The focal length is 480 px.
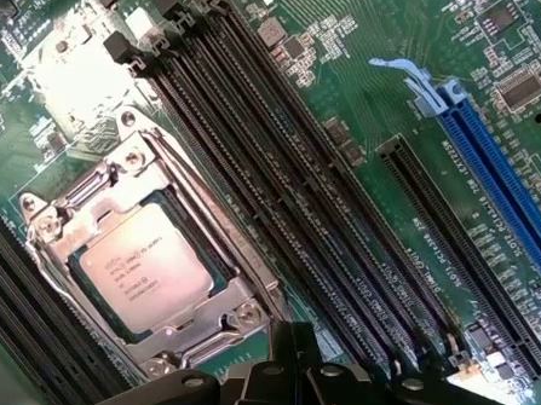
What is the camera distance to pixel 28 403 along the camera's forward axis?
8.10 inches

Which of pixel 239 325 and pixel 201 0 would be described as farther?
pixel 239 325

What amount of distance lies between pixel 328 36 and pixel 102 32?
7.7cm

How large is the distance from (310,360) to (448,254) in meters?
0.06

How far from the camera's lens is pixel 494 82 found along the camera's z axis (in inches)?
5.68

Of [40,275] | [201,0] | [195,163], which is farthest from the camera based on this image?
[40,275]

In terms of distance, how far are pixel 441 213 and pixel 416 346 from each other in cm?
4.9

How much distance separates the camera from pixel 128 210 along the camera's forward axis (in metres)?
0.17

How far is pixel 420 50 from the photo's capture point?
0.478 feet

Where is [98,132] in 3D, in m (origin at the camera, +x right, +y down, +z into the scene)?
(-0.062, -0.025, 0.171)

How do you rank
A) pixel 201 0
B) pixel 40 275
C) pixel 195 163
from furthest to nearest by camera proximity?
1. pixel 40 275
2. pixel 195 163
3. pixel 201 0

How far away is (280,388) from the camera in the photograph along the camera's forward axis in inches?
4.09

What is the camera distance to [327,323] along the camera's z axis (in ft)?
0.55

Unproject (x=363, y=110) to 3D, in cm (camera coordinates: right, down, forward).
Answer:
(2.9, -2.9, 15.3)

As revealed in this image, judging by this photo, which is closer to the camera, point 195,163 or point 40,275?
point 195,163

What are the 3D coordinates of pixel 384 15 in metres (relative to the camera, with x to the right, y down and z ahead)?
(0.034, -0.056, 0.145)

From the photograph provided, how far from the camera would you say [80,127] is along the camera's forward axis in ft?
0.56

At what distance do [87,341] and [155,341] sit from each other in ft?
0.11

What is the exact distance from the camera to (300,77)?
0.15m

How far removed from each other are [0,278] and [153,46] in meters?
0.12

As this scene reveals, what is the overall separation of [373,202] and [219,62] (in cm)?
6.7

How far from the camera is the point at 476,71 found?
0.14 metres

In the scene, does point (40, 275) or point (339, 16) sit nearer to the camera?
point (339, 16)
